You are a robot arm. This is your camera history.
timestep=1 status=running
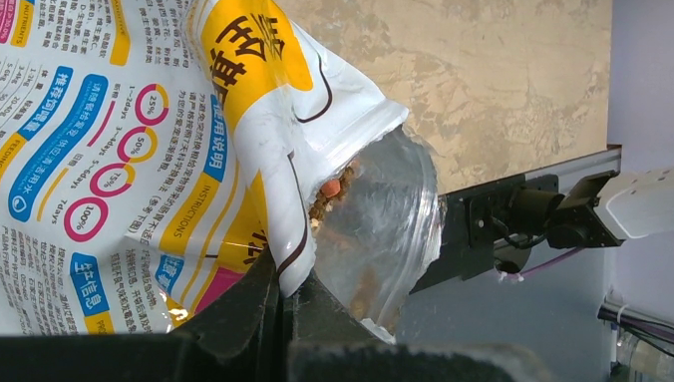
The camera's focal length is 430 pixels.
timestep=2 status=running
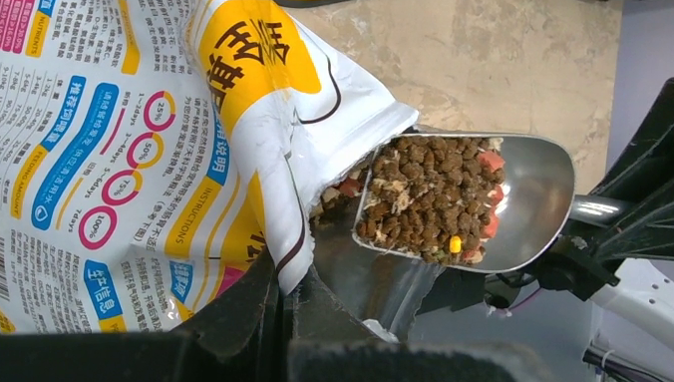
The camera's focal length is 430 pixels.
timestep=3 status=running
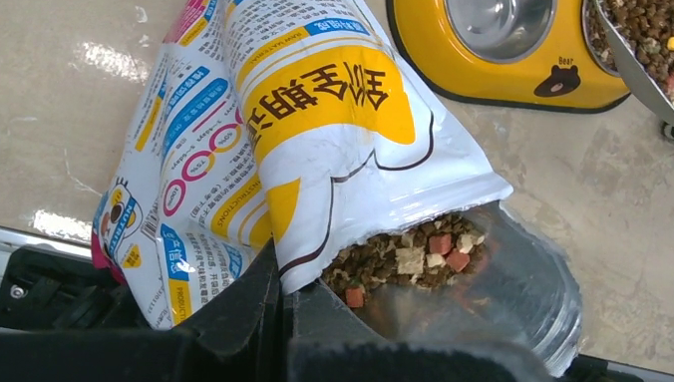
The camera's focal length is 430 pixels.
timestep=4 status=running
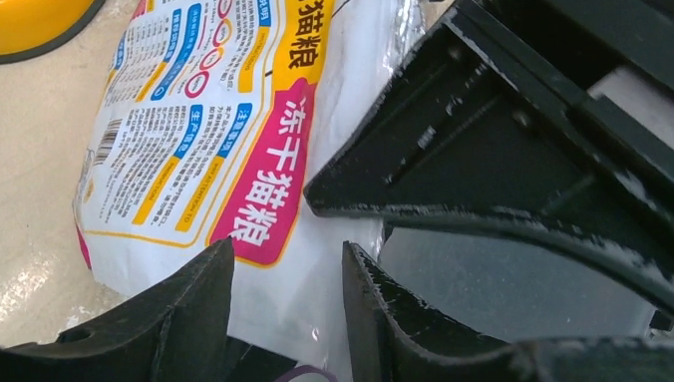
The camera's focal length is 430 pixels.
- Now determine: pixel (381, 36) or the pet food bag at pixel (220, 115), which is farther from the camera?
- The pet food bag at pixel (220, 115).
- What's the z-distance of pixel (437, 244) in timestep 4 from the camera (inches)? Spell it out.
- Twenty inches.
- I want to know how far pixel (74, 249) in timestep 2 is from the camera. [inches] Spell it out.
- Seven inches.
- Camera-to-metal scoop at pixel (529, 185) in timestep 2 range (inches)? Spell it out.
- Ten inches.
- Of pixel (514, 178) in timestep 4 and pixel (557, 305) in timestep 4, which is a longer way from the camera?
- Pixel (557, 305) in timestep 4.
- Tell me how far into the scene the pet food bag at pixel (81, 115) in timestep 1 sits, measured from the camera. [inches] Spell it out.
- Six inches.
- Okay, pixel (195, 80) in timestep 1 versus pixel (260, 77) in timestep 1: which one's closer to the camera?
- Pixel (260, 77) in timestep 1.
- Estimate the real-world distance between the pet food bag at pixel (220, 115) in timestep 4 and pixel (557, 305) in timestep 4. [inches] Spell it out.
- Twenty inches.
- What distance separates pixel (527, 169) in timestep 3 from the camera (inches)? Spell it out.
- Twenty-one inches.
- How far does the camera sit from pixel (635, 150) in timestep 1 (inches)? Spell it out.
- Thirty inches.
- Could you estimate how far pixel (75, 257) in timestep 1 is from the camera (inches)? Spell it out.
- Six inches.
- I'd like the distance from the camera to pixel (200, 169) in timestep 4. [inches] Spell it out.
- Eight inches.
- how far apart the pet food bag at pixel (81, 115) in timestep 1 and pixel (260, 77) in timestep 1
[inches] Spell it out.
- Three inches.
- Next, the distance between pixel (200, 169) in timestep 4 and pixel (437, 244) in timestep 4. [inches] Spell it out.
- Fourteen inches.
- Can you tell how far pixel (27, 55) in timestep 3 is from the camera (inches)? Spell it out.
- Thirteen inches.
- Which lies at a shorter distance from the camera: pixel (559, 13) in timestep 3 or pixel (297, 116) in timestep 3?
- Pixel (297, 116) in timestep 3.
